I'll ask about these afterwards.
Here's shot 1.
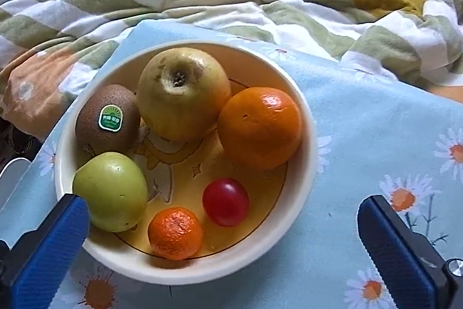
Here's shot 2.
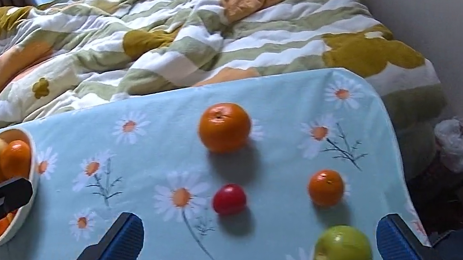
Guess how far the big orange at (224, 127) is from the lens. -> The distance between the lens and the big orange at (224, 127) is 28.5 cm.
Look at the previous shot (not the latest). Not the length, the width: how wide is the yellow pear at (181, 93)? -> Measured across, the yellow pear at (181, 93) comes to 6.4 cm.
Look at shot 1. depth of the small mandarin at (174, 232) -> The estimated depth of the small mandarin at (174, 232) from the camera is 19.0 cm.
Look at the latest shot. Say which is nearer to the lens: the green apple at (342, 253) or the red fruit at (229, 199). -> Of the green apple at (342, 253) and the red fruit at (229, 199), the camera is closer to the green apple.
